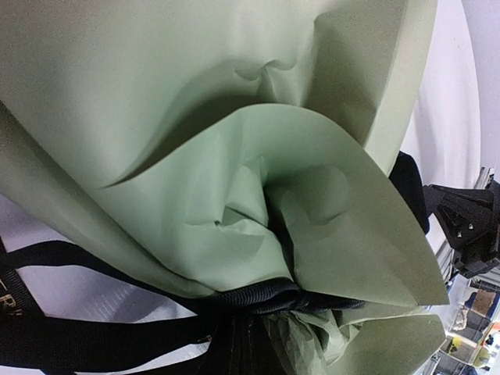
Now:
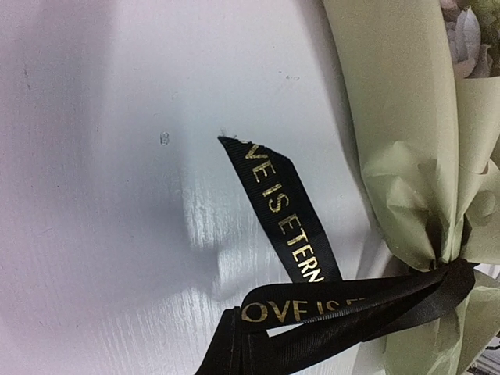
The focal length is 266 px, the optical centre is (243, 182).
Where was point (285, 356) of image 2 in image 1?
on the gripper
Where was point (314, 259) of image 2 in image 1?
out of view
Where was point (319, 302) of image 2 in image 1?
moved
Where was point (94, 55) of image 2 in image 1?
out of view
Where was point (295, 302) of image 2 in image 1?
moved
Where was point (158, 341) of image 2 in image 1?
out of view
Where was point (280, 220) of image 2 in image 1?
out of view
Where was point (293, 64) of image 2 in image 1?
out of view
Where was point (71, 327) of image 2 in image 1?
out of view
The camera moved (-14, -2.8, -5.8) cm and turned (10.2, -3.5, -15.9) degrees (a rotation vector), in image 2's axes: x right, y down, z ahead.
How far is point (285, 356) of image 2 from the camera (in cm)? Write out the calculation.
Match in image 1: it moves with the camera, so can't triangulate
Estimated depth ≈ 7.7 cm
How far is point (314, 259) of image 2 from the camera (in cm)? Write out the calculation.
Match in image 1: out of view, so can't triangulate
Estimated depth ≈ 12.2 cm
